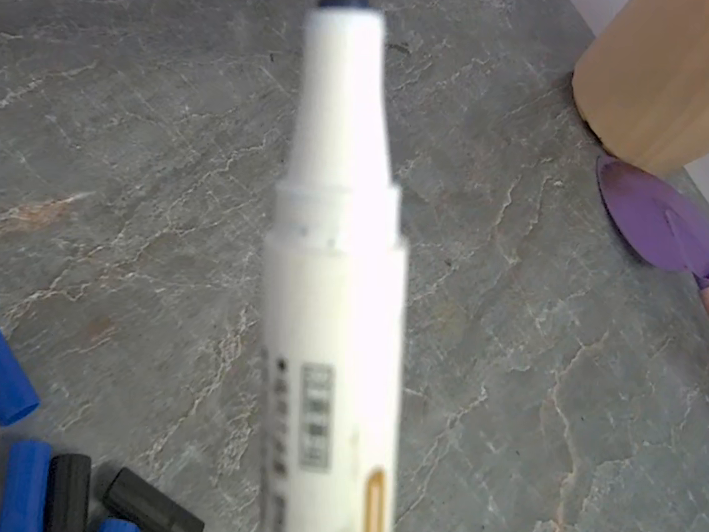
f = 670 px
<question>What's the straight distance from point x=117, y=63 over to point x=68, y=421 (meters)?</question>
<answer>Best guess: 0.161 m.</answer>
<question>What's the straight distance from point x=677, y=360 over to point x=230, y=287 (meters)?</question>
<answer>Best guess: 0.309 m.</answer>
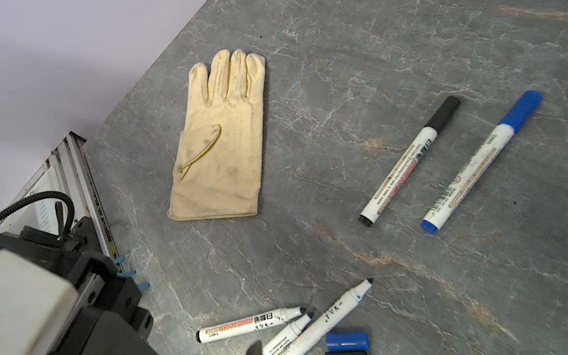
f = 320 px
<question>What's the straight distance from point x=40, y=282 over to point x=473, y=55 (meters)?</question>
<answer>Best guess: 0.395 m.</answer>
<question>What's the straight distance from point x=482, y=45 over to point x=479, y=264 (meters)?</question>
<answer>Best guess: 0.200 m.</answer>
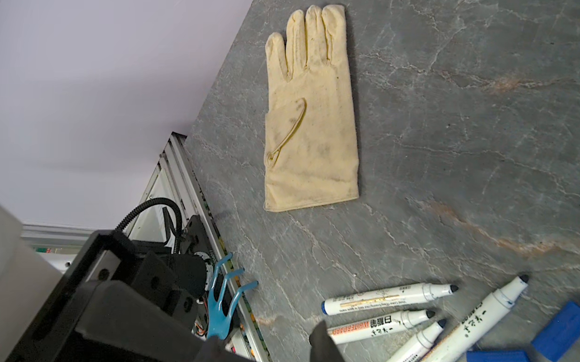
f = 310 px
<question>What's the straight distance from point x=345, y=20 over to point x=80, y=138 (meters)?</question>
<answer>Best guess: 0.515 m.</answer>
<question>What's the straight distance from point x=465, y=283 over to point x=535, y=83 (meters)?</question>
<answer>Best guess: 0.143 m.</answer>
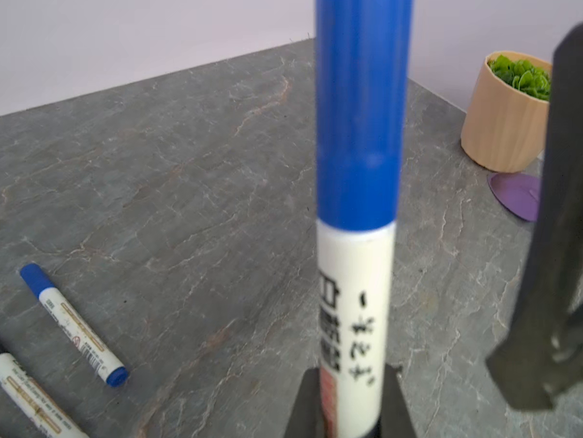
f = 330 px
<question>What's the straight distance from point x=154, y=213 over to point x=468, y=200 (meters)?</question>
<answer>Best guess: 0.382 m.</answer>
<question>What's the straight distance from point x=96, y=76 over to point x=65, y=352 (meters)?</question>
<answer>Best guess: 0.373 m.</answer>
